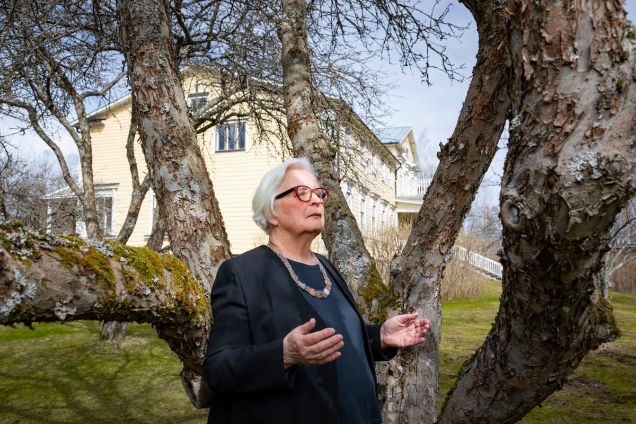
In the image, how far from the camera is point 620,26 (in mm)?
1034

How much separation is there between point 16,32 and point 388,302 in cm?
657

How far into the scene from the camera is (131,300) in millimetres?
1515

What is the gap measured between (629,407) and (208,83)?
7.94m

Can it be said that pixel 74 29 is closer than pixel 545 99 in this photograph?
No

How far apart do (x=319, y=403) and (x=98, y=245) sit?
3.16 feet

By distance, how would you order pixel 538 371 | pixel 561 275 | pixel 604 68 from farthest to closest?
pixel 538 371
pixel 561 275
pixel 604 68

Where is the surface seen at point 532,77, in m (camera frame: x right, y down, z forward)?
(0.53, -0.34, 1.13)

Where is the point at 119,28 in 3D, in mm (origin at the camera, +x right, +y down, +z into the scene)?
(-1089, -1008, 2484)

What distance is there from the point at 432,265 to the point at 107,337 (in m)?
7.97

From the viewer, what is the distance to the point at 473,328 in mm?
10086

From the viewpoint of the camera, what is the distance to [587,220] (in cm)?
111

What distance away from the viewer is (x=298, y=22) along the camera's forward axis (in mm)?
3566

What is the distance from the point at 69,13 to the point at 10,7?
2.21 ft

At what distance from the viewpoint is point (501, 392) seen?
1822 mm

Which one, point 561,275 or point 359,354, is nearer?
point 561,275

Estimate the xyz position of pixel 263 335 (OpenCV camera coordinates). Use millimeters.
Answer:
(-204, 463, 1700)

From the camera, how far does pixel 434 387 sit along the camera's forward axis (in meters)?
2.41

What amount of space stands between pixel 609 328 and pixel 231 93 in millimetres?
6752

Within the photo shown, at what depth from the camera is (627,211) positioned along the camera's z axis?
29.8ft

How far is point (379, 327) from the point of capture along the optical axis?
2139 mm

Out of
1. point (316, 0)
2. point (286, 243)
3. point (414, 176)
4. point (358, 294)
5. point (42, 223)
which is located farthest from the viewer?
point (414, 176)

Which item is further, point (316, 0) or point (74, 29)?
point (74, 29)
